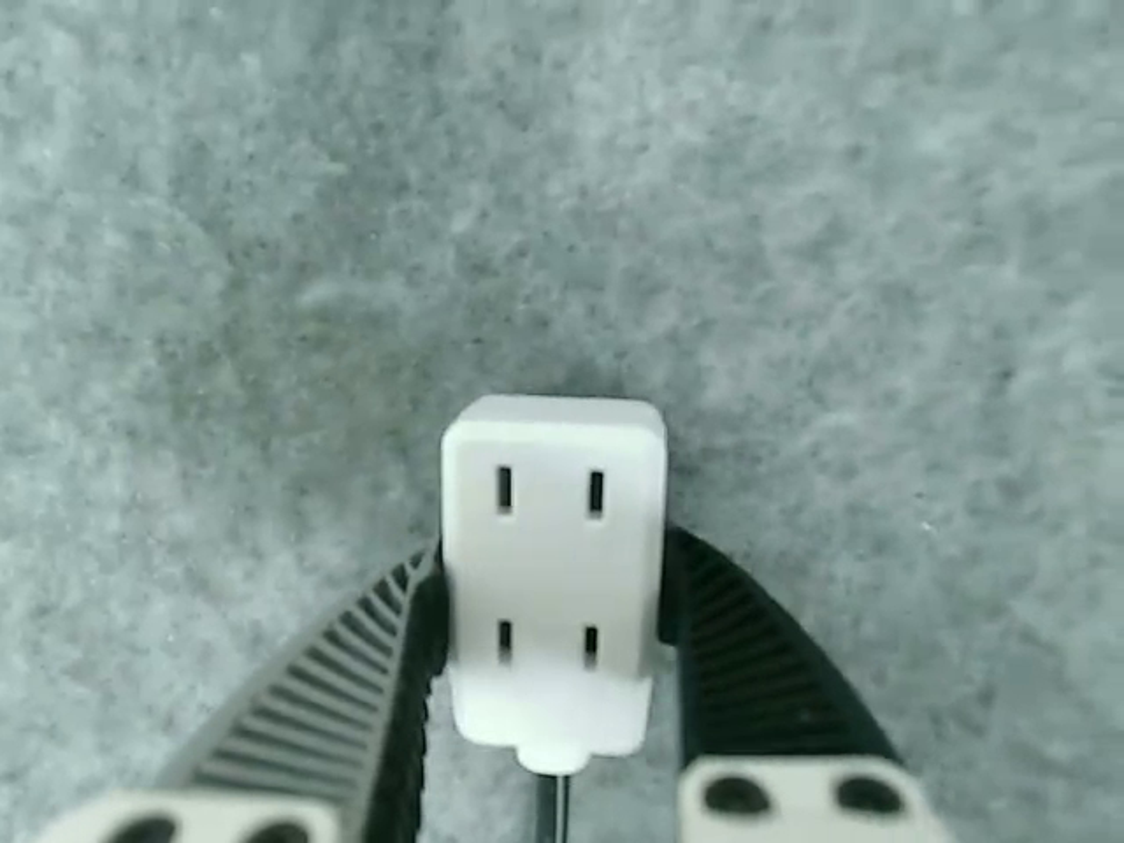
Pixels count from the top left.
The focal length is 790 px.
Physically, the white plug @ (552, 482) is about 2.2 inches in length.
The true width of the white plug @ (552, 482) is 1.1 inches.
